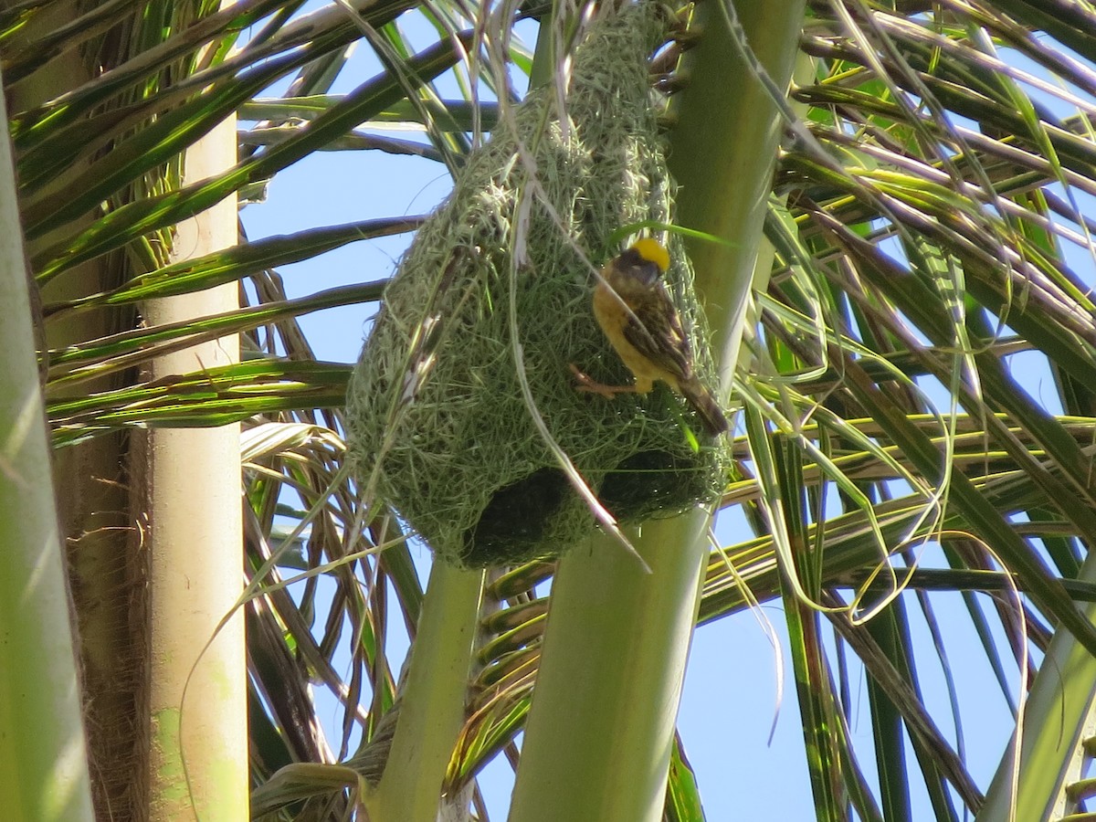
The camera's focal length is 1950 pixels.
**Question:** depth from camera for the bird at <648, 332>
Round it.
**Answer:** Approx. 120 centimeters

